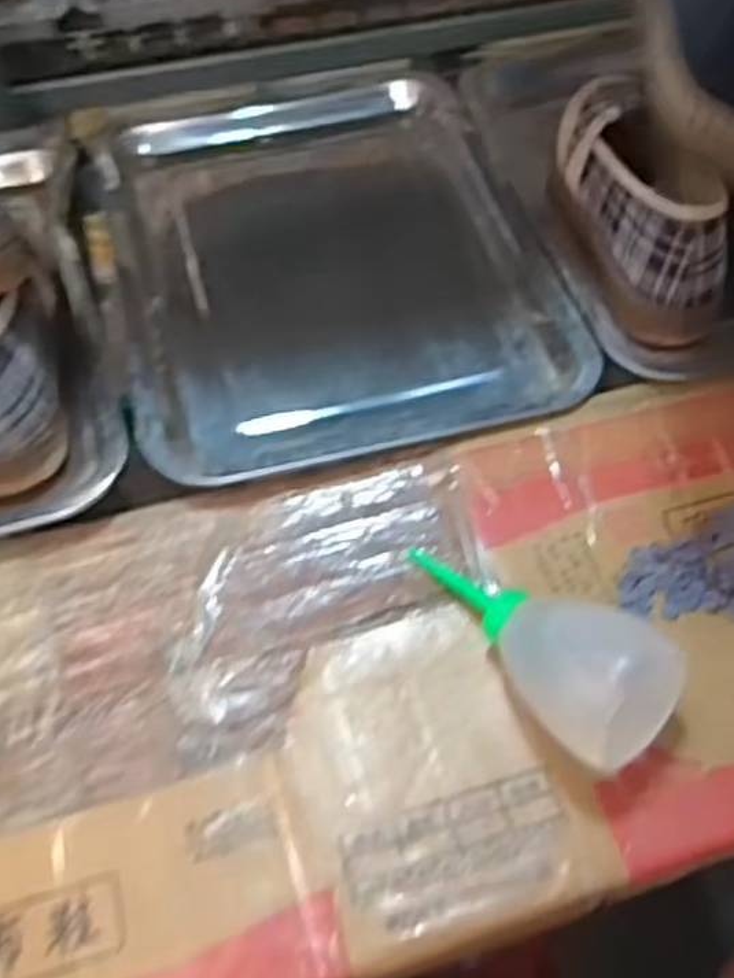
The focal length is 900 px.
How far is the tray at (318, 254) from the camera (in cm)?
57.1
